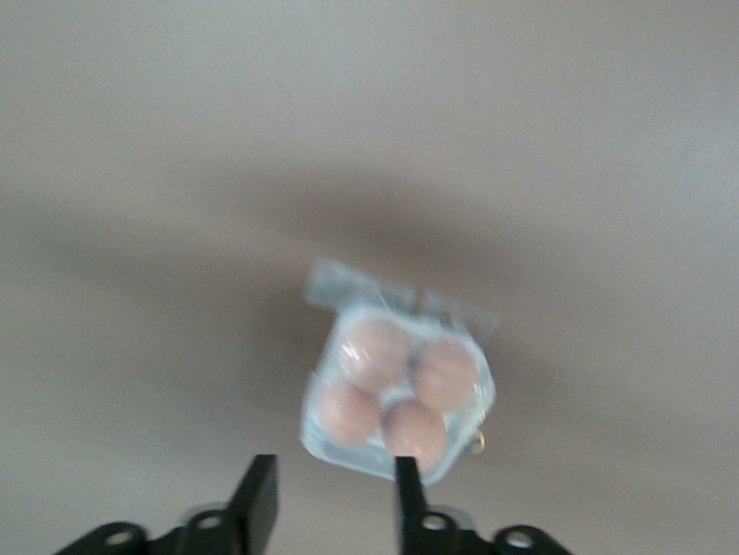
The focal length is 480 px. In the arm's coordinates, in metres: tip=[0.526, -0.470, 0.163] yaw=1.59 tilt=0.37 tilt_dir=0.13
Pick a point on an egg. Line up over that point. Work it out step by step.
Egg: at (414, 429)
Where the gripper would land: (336, 282)
Error right in the image ≈ 0.046 m
Error up in the image ≈ -0.079 m
Image right, in the arm's axes = (cos(yaw), sin(yaw)) = (cos(1.59), sin(1.59)) = (-0.019, 1.000)
Image up, in the arm's axes = (-sin(yaw), cos(yaw)) = (-1.000, -0.019)
Move = error right × image right + error up × image up = 0.046 × (-0.019, 1.000) + (-0.079) × (-1.000, -0.019) = (0.078, 0.048) m
Target = tip + move = (0.526, -0.470) + (0.078, 0.048) = (0.604, -0.422) m
Distance to move = √(0.078² + 0.048²) = 0.092 m
Lined up to begin with (within 0.02 m)? 0.092 ≥ 0.02, so no
